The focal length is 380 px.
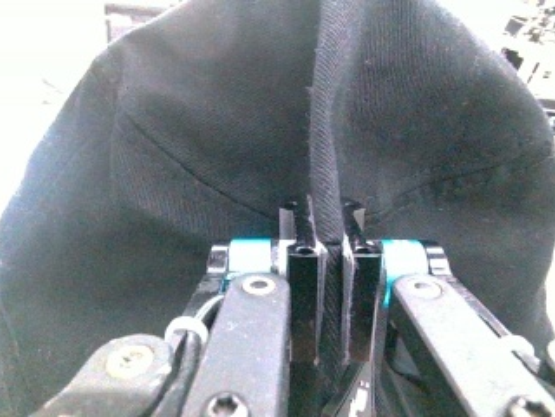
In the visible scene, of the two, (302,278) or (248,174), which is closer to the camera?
(302,278)

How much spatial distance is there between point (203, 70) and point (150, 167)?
37 millimetres

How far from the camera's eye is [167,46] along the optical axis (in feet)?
0.42

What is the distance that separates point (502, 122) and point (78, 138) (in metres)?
0.16

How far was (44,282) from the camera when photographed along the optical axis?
5.64 inches

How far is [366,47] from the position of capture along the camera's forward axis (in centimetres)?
11.9

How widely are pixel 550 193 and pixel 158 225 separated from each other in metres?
0.14

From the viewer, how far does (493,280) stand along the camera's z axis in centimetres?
14.0

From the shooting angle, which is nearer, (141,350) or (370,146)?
(141,350)

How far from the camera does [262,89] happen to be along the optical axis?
12.1 centimetres

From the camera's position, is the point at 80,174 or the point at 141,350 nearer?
the point at 141,350

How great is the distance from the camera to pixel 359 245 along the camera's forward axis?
3.51 inches

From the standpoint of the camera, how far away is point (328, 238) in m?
0.09

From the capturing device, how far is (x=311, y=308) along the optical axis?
87mm

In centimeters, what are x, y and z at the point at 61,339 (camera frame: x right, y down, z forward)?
(-8.0, 4.8, 13.8)

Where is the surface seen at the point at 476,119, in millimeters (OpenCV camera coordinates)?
(74, -33, 138)

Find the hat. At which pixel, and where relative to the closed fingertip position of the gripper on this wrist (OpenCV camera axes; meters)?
(200, 165), offset (-0.037, -0.020, 0.014)

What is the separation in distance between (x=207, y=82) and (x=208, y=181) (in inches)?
1.28
